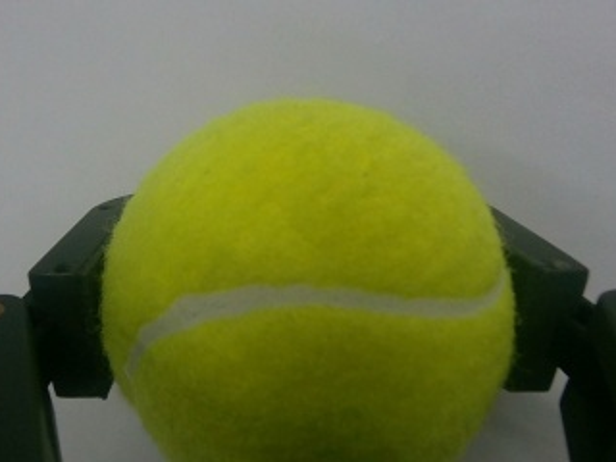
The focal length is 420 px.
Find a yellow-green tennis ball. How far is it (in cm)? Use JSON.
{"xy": [307, 303], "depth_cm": 5.6}
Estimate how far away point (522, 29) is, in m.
0.12
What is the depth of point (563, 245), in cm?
10.2
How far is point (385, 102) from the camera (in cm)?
11.9
